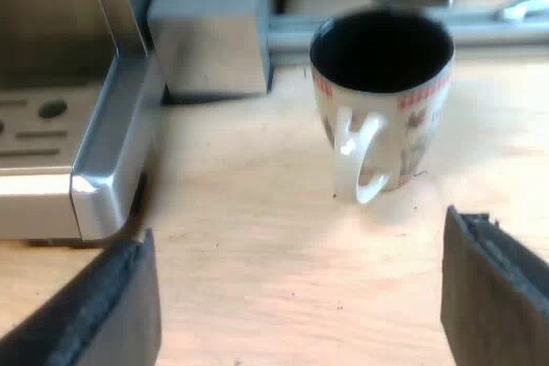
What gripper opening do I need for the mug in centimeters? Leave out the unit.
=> 7.3
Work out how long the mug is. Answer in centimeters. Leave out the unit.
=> 11.2
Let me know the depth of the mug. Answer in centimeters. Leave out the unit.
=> 33.8
